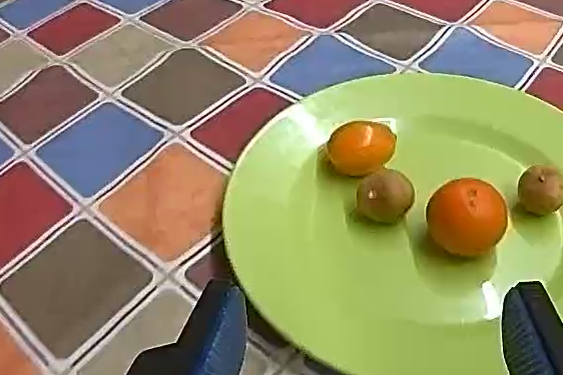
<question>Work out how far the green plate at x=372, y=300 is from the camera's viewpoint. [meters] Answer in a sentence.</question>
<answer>Along the camera's viewing axis, the green plate at x=372, y=300 is 0.279 m out.</answer>
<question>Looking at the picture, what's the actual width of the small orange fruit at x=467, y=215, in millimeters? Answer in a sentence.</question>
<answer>The breadth of the small orange fruit at x=467, y=215 is about 39 mm.</answer>
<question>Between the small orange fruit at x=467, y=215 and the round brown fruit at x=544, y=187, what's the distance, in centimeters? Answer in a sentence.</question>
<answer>In the real scene, the small orange fruit at x=467, y=215 and the round brown fruit at x=544, y=187 are separated by 5.1 cm, point to point.</answer>
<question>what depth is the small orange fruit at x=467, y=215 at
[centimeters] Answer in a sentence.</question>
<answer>From where the picture was taken, the small orange fruit at x=467, y=215 is about 28.8 cm away.</answer>
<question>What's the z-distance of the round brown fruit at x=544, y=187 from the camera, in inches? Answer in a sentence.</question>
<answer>The distance between the lens and the round brown fruit at x=544, y=187 is 12.3 in.</answer>
